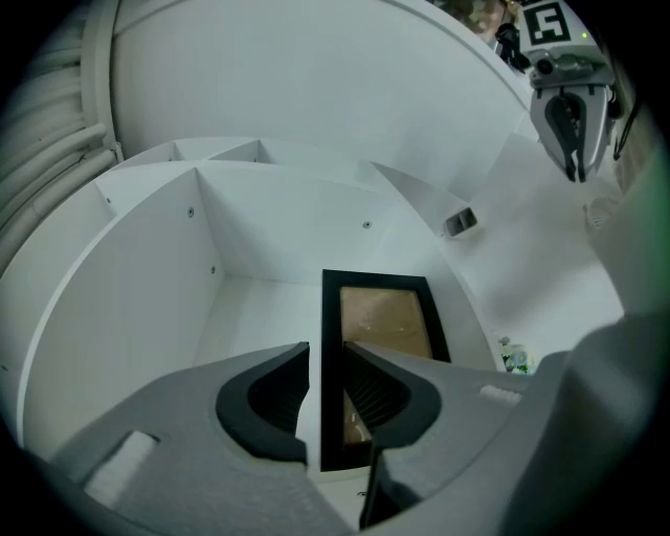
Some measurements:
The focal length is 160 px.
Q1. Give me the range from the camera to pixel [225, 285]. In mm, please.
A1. about 305 millimetres

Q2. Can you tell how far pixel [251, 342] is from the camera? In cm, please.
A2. about 25.1 centimetres

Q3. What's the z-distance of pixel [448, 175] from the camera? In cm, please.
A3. about 57.5 centimetres

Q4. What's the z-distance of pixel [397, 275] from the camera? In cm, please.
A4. about 15.0 centimetres

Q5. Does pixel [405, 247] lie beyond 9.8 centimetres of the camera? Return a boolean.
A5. true

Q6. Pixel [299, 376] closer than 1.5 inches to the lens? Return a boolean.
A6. false

